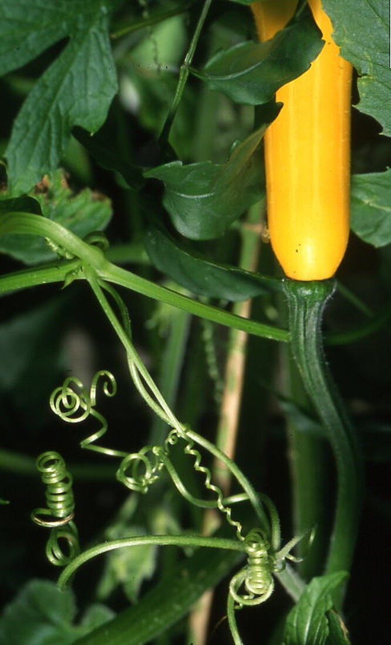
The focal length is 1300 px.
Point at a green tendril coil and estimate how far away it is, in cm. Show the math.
Location: (57, 509)
Opposite edges: (49, 450), (63, 565)
Apparent size = √((63 − 49)² + (565 − 450)²) = 116 px
Actual size ≈ 5.9 cm
Depth = focal length × actual size / apparent size = 1300 × 5.9 / 116 = 66.1 cm
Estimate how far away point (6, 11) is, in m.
0.68
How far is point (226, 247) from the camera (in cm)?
98.6
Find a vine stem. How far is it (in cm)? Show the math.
Location: (327, 414)
Opposite edges: (304, 282), (338, 607)
Apparent size = √((338 − 304)² + (607 − 282)²) = 327 px
Actual size ≈ 17.6 cm
Depth = focal length × actual size / apparent size = 1300 × 17.6 / 327 = 70.0 cm
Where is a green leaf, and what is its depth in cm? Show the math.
Location: (213, 187)
Opposite edges: (172, 220), (279, 109)
Apparent size = √((279 − 172)² + (220 − 109)²) = 154 px
Actual size ≈ 7.7 cm
Depth = focal length × actual size / apparent size = 1300 × 7.7 / 154 = 65.0 cm
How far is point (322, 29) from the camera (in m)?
0.61
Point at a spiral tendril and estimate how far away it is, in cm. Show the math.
Location: (207, 481)
Opposite edges: (179, 429), (242, 540)
Apparent size = √((242 − 179)² + (540 − 429)²) = 128 px
Actual size ≈ 6.6 cm
Depth = focal length × actual size / apparent size = 1300 × 6.6 / 128 = 67.0 cm
